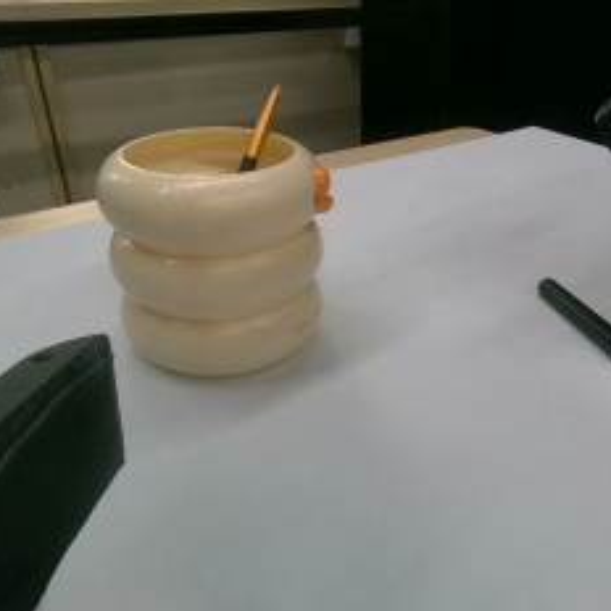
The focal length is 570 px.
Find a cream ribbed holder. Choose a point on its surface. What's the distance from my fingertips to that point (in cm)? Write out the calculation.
Where the fingertips would meet: at (383, 354), depth ≈ 11.4 cm
Cream ribbed holder: at (217, 243), depth ≈ 23.4 cm
Ahead = object depth − fingertip depth = 23.4 − 11.4 = 12.0 cm
Right of the fingertips ≈ -5.8 cm
Down from the fingertips ≈ -3.7 cm
Straight-line distance = √(ahead² + right² + down²) = √(12.0² + (-5.8)² + (-3.7)²) = 13.8 cm
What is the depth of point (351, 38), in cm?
179.7
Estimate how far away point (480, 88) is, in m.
1.43
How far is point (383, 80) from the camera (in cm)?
145.6
